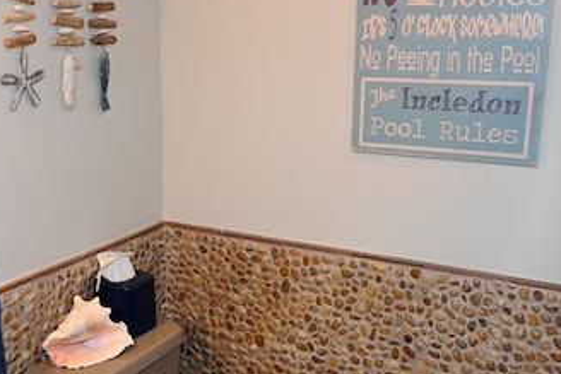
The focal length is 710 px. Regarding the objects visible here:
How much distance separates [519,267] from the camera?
75.1 inches

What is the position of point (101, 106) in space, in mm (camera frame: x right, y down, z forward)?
(-513, -231, 2004)

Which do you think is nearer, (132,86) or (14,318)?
(14,318)

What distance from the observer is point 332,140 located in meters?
2.06

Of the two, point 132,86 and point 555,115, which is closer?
point 555,115

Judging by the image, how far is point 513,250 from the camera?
191cm

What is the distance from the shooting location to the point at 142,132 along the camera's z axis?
2.21 m

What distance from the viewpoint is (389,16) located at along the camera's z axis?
1.92 metres

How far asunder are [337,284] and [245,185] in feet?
1.35

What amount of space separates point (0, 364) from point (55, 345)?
264 mm

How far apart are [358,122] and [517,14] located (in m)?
0.47

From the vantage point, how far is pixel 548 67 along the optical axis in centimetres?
179

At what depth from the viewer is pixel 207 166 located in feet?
7.42

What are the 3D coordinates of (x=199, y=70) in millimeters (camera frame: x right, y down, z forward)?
(-255, -362, 2212)

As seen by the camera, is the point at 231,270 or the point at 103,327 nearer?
the point at 103,327

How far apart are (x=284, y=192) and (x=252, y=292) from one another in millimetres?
346

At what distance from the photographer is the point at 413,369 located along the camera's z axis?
81.0 inches

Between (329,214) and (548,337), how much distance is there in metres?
0.65

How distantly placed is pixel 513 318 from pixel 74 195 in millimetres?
1217

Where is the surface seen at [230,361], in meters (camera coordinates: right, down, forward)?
(-0.17, 0.58, 2.34)

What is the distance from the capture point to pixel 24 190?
1.76m
